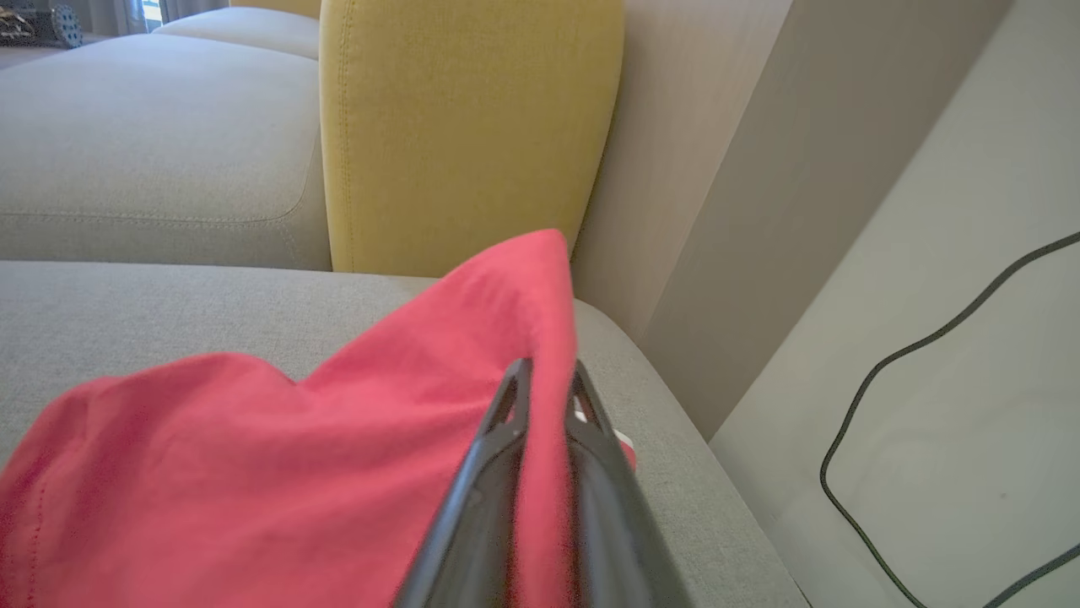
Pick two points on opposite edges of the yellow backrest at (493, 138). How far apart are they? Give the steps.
Physical size ≈ 29.4 cm
Edge pixels: (322, 138), (605, 138)
Apparent size = 605 − 322 = 283 px
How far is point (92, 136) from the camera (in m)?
0.462
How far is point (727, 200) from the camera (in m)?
0.375
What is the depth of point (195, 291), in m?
0.292
